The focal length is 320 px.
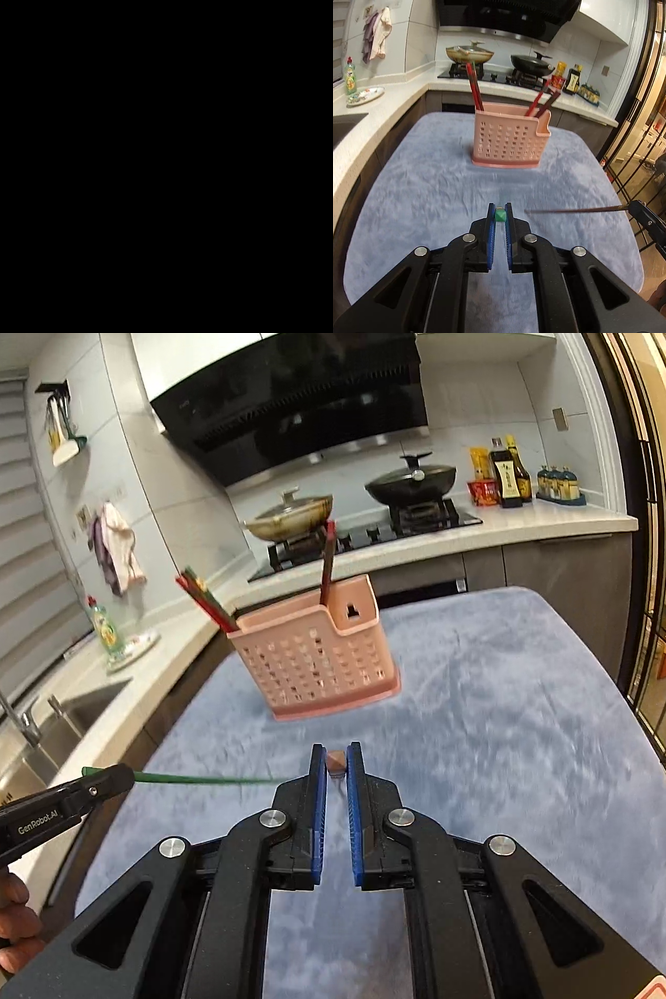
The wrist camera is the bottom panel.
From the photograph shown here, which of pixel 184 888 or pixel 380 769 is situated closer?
pixel 184 888

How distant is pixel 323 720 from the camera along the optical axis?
1.385 feet

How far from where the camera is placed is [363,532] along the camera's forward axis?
1.102 metres

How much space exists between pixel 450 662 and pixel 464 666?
24mm

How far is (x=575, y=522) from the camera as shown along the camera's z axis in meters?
0.660

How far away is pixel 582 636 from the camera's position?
0.861 m

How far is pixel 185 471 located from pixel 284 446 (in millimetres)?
398

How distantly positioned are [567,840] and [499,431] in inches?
58.77

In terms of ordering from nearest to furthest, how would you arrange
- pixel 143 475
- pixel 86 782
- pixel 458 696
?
pixel 86 782 < pixel 458 696 < pixel 143 475

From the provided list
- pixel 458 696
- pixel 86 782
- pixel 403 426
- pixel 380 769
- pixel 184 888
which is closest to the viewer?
pixel 184 888

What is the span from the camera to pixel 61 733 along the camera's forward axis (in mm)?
666

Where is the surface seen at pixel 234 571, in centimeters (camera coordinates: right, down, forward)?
(-40.0, -38.2, 123.4)

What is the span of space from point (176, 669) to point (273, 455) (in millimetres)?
970

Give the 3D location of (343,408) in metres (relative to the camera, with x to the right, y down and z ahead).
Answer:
(0.036, -0.955, 0.926)

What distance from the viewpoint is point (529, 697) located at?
1.059ft

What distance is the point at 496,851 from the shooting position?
0.194 ft

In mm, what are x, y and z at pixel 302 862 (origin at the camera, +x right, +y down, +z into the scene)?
(-7, 45, 66)

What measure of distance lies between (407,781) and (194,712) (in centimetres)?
42.8

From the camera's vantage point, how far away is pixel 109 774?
162mm

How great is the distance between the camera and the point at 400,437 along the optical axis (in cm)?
103.9

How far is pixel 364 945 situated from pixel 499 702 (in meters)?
0.286

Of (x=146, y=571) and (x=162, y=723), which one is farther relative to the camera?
(x=146, y=571)

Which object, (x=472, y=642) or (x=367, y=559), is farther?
(x=367, y=559)
